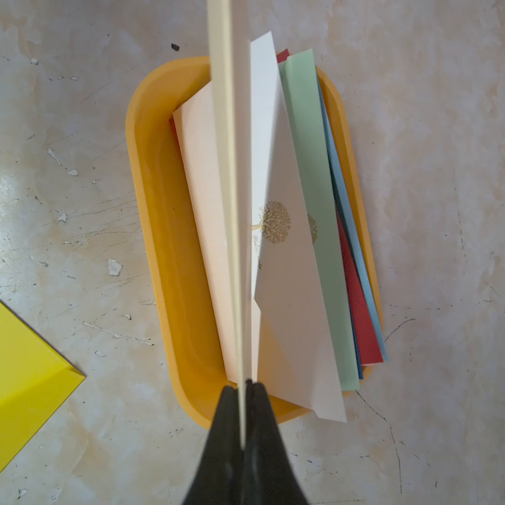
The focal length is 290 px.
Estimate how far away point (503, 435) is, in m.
0.33
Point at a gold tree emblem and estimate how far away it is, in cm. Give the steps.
Location: (274, 218)
Opposite edges: (266, 239), (282, 203)
Span in the image = √((282 - 266)² + (239 - 203)²) = 39 px
Physical span ≈ 2.4 cm
Distance from the camera = focal length · physical span / span in the image = 290 · 2.4 / 39 = 17.8 cm
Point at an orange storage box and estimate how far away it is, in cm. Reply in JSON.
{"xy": [179, 78], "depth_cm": 21.0}
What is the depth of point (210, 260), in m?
0.24
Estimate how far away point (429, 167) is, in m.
0.32
